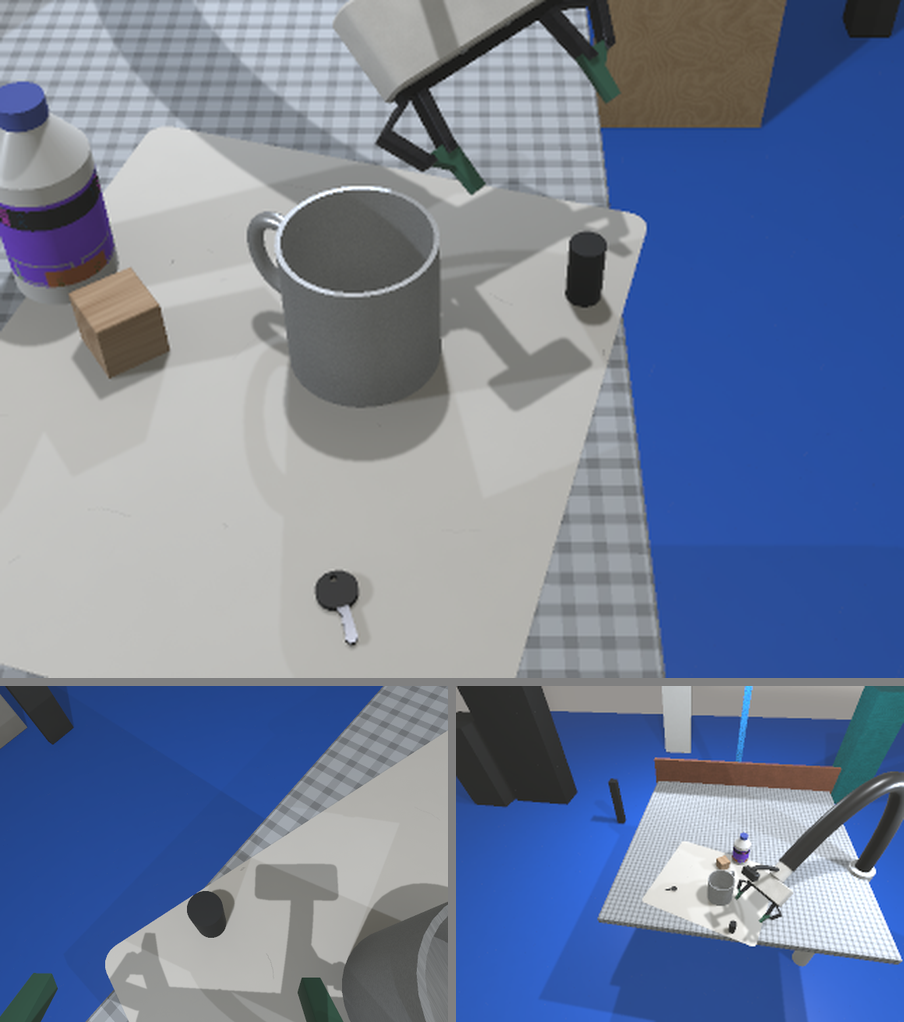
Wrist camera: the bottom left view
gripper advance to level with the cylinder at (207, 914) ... 60 mm
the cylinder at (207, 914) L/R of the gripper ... right
